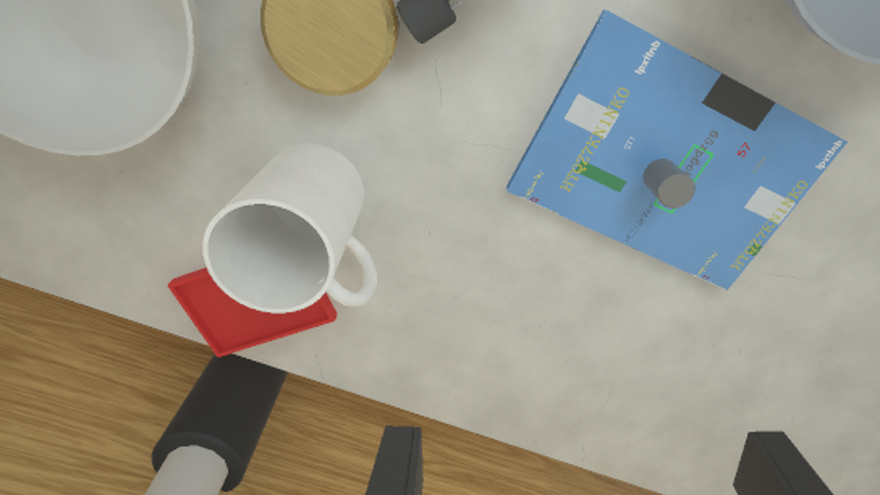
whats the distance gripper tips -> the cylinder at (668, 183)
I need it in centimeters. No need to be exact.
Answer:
About 28 cm.
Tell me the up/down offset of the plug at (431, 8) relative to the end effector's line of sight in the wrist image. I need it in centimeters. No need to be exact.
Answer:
9 cm up.
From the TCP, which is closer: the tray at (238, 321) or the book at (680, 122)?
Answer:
The book.
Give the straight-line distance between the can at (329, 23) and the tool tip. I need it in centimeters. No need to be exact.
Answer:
About 30 cm.
